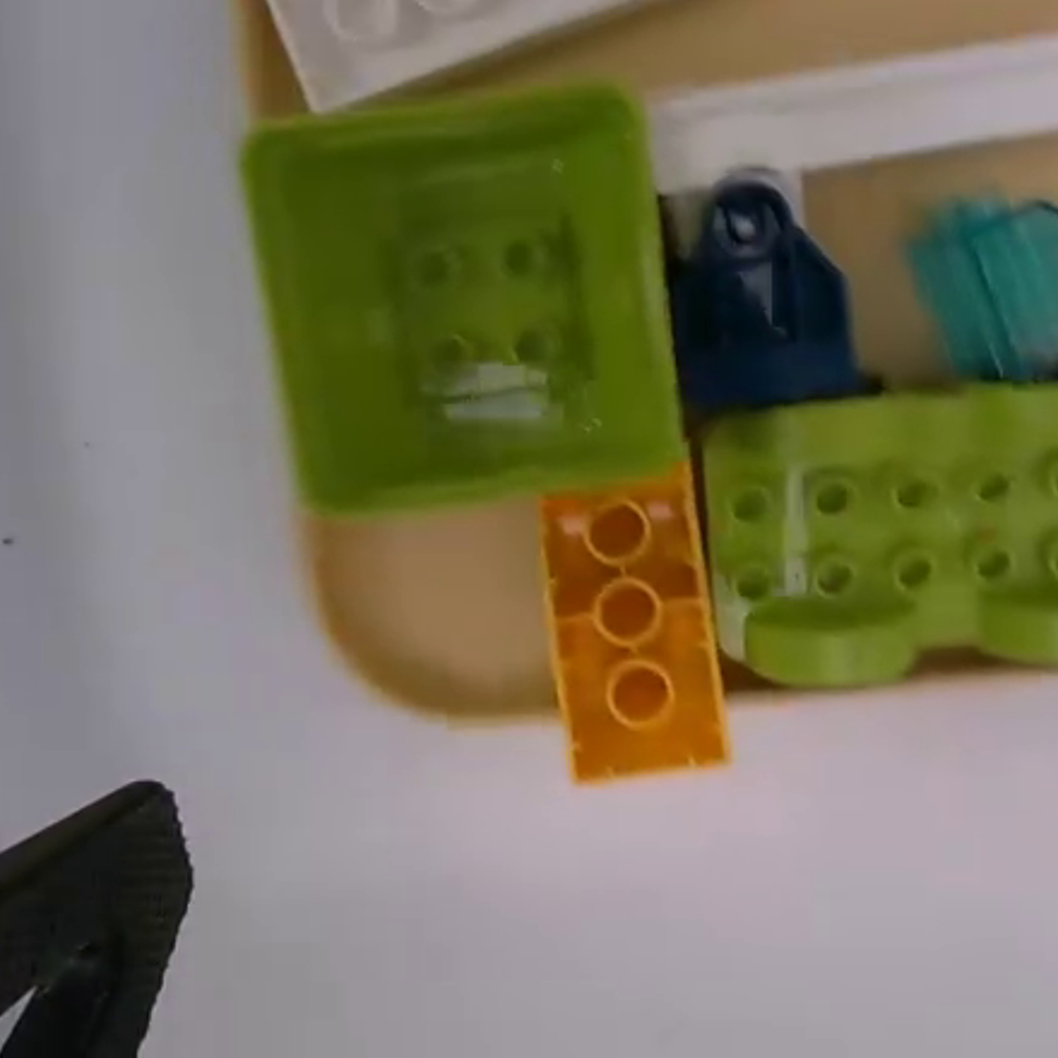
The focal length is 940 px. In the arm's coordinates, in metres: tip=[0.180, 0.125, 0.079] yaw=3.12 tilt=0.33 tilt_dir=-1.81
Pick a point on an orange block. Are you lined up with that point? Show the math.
Orange block: at (626, 595)
Spot straight below the gripper: (610, 606)
Error right in the picture ≈ 0.004 m
Error up in the picture ≈ 0.002 m
Picture right, in the arm's axes = (cos(yaw), sin(yaw)) = (cos(3.12), sin(3.12)) = (-1.000, 0.022)
Picture up, in the arm's axes = (-sin(yaw), cos(yaw)) = (-0.022, -1.000)
Move = error right × picture right + error up × picture up = 0.004 × (-1.000, 0.022) + 0.002 × (-0.022, -1.000) = (-0.004, -0.002) m
New position = tip + move = (0.180, 0.125) + (-0.004, -0.002) = (0.176, 0.123) m
Length of the move = √((-0.004)² + (-0.002)²) = 0.004 m
Lined up (within 0.02 m)? 0.004 < 0.02, so yes
